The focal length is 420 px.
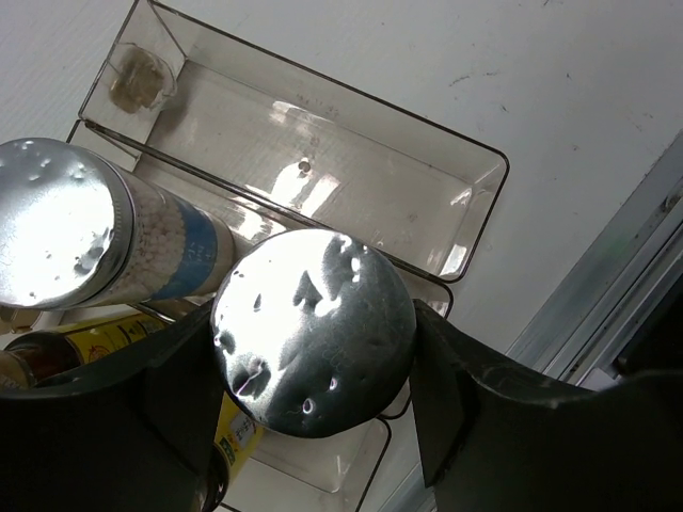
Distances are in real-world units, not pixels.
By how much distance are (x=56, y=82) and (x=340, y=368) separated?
0.316 metres

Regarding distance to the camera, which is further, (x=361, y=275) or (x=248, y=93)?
(x=248, y=93)

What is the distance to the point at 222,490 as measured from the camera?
175 millimetres

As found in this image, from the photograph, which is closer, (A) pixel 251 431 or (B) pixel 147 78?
(A) pixel 251 431

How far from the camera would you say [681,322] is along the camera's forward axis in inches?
10.82

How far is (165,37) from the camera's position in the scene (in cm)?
26.3

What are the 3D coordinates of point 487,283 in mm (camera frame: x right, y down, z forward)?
(104, 16, 284)

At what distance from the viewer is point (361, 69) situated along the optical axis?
0.960ft

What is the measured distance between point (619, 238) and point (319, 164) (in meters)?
0.219

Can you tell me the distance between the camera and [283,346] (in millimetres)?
106

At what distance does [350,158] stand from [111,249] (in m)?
0.187

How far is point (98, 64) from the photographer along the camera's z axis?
0.296 m

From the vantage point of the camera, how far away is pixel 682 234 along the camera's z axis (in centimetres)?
29.9

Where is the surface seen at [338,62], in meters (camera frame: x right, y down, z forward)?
(0.004, -0.139, 0.293)

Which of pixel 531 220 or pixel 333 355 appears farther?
pixel 531 220

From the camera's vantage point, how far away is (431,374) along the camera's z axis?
10.7cm

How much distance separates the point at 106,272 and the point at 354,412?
0.094 m

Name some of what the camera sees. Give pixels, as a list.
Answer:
- clear tray [320,161]
